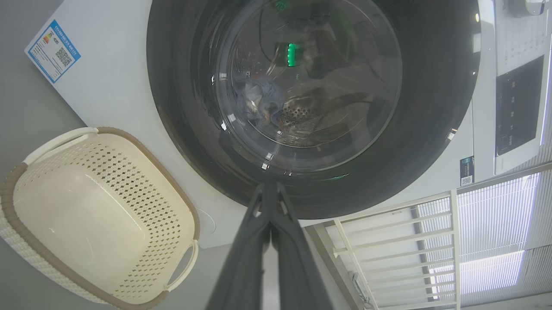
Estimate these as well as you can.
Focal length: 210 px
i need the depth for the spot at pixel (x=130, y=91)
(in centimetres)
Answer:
roughly 37.5 centimetres
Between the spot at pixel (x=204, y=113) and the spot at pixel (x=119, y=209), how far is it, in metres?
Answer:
roughly 0.322 metres
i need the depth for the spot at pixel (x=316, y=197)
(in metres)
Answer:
roughly 0.415 metres
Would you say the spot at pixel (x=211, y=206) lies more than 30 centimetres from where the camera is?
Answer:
yep
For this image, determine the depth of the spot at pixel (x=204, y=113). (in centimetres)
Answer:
roughly 35.5 centimetres
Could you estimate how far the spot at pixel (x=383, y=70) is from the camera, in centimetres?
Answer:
roughly 31.2 centimetres
